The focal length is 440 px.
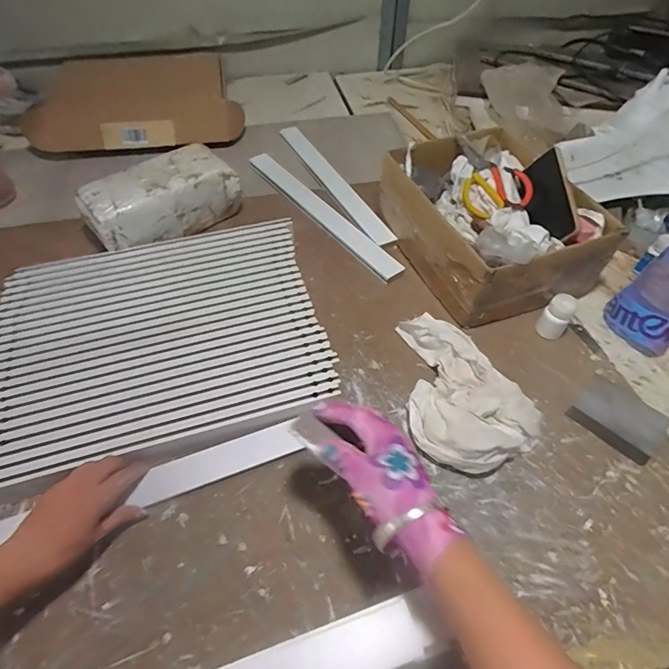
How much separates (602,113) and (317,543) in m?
1.128

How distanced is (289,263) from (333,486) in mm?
351

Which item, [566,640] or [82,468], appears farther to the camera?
[82,468]

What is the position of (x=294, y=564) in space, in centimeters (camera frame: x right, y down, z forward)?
(-4.2, 24.3, 46.7)

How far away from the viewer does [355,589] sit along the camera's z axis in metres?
0.452

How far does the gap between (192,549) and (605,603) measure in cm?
42.9

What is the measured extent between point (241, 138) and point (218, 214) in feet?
0.979

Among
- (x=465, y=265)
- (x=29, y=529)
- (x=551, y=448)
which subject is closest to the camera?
(x=29, y=529)

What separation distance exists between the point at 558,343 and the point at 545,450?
0.186 m

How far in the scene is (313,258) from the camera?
79.0 cm

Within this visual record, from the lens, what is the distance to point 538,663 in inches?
10.99

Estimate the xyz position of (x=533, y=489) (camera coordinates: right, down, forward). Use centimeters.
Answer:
(23.3, 18.2, 51.8)

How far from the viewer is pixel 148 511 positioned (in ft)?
1.621

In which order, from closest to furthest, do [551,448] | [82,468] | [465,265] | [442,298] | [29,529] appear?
[29,529] < [82,468] < [551,448] < [465,265] < [442,298]

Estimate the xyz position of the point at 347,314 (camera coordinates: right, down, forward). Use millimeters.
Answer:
(20, -32, 701)

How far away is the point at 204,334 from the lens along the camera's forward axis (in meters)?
0.612

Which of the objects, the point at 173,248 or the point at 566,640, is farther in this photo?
the point at 173,248

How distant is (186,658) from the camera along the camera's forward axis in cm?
41.6

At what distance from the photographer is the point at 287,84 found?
3.896 ft

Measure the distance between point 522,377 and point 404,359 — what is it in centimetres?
16.5

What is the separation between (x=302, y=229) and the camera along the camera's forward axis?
2.687 feet

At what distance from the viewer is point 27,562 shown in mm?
391
